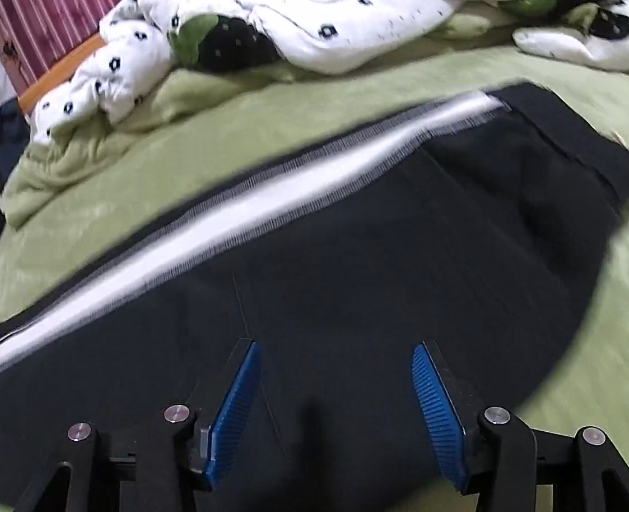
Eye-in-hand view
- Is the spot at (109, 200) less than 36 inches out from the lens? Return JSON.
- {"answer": true}
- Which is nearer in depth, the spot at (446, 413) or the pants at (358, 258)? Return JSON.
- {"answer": "spot at (446, 413)"}
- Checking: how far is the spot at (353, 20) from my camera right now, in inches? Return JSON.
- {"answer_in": 16.8}
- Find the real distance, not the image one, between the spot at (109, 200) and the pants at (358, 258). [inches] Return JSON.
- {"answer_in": 16.5}
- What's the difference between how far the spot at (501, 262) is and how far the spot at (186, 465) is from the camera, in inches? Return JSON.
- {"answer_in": 4.7}
